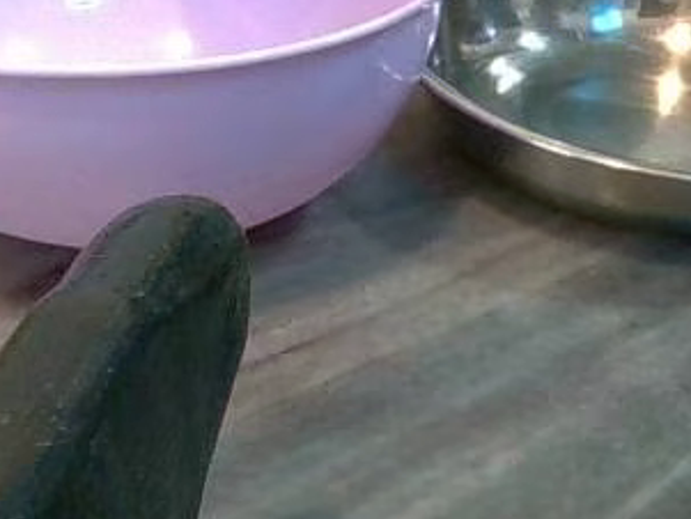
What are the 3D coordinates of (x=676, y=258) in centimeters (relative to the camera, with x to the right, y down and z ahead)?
(8.2, 0.0, 22.5)

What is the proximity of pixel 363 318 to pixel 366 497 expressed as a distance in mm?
48

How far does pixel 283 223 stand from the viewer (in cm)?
23.1

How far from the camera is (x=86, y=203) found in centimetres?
17.8

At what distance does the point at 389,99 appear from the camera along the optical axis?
0.646 ft

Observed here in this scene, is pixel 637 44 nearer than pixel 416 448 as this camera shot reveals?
No

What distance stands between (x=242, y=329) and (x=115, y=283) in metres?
0.027

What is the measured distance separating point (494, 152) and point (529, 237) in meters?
0.023

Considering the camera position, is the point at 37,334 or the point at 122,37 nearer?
the point at 37,334

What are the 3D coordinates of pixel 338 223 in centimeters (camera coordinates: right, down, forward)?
(-0.1, -0.9, 23.2)

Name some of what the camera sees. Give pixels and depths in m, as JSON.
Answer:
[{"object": "lilac bowl", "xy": [83, 24], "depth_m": 0.258}]

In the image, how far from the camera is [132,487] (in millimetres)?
72

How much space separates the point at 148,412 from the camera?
7.4cm

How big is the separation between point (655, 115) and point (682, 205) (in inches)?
3.00

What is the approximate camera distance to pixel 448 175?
252 mm

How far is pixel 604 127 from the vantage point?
0.889ft

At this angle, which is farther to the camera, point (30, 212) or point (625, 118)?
point (625, 118)

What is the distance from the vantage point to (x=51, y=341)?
72mm
